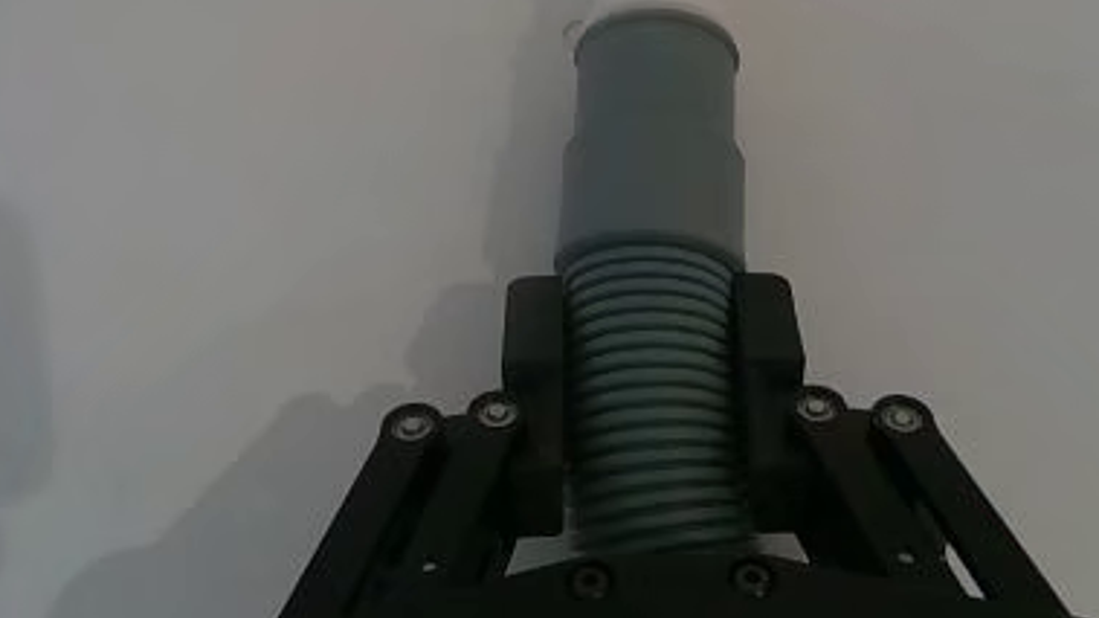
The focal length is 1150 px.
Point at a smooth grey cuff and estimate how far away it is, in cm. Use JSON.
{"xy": [659, 108], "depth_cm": 16.3}
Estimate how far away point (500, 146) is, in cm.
18.0
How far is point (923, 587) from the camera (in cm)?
10.4
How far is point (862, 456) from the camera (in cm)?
13.1
